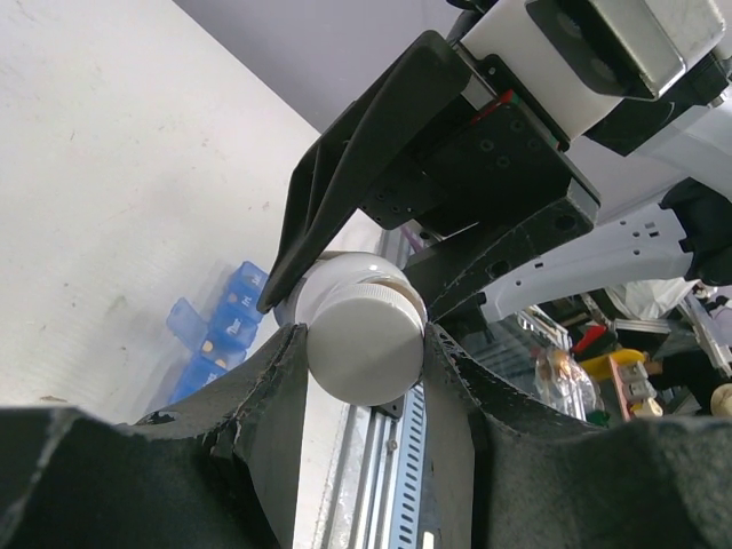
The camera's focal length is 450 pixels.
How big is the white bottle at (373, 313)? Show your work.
Real size ≈ 4.7 cm
Edge pixels: (313, 374), (407, 280)
Size in pixels = √((407 − 313)² + (374 − 280)²) = 133 px
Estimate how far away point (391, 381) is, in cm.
14.5
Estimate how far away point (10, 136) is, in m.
0.35
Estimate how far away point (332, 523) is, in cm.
40.1
